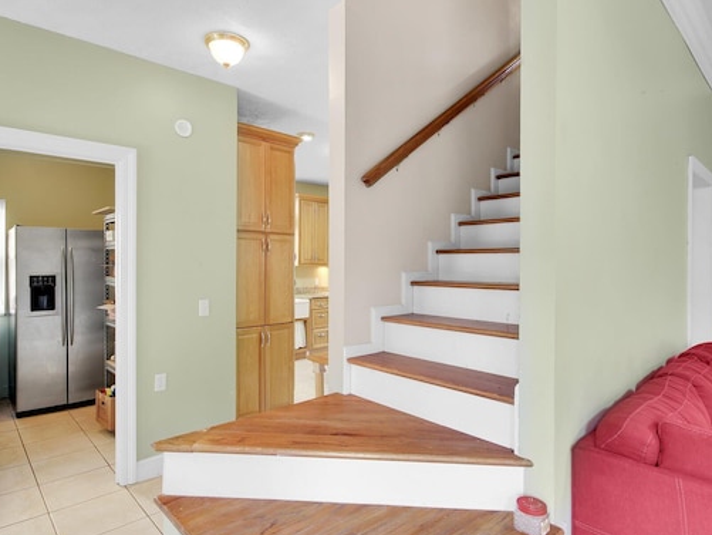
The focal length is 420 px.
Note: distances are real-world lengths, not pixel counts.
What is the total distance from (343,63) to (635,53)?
1393 millimetres

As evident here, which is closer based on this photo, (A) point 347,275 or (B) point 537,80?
(B) point 537,80

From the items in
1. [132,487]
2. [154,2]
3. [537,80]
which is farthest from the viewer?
[132,487]

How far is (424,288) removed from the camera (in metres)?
2.38

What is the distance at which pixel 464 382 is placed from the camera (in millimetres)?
1702

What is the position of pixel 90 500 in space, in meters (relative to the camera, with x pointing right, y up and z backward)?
(-1.65, -1.44, -2.53)

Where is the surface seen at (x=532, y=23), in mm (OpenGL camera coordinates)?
(590, 820, -1425)

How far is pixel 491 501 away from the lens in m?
1.44

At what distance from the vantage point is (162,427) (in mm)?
2894

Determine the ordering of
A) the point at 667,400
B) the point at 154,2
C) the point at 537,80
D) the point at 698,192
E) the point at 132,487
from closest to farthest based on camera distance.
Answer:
the point at 537,80, the point at 667,400, the point at 154,2, the point at 132,487, the point at 698,192

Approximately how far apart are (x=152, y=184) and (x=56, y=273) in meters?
2.15

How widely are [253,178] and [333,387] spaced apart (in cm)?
211

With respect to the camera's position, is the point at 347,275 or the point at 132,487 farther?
the point at 132,487

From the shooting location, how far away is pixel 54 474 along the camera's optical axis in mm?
2828

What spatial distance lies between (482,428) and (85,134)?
2.77m

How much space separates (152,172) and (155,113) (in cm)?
42

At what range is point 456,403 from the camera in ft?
5.51

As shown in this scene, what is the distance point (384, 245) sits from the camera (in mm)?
2282

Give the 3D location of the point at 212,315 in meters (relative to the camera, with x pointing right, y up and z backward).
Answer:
(-1.10, -0.36, -3.14)

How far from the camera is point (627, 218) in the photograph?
75.0 inches

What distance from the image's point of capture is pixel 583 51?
1536mm

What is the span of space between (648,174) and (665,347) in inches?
41.6
